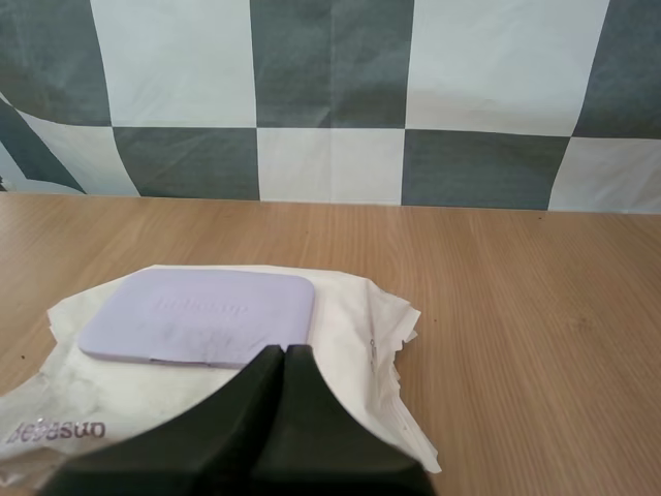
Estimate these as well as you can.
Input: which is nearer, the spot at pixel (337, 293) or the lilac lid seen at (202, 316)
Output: the lilac lid seen at (202, 316)
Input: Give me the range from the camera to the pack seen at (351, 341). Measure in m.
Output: around 0.195 meters
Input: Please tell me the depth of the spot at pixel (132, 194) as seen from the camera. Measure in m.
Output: around 0.470 meters
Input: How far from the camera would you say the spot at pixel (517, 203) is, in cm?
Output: around 42.2 centimeters
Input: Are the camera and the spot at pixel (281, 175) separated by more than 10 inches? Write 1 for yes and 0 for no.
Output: 1
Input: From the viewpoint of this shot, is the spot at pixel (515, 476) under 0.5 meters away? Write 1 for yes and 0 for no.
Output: 1
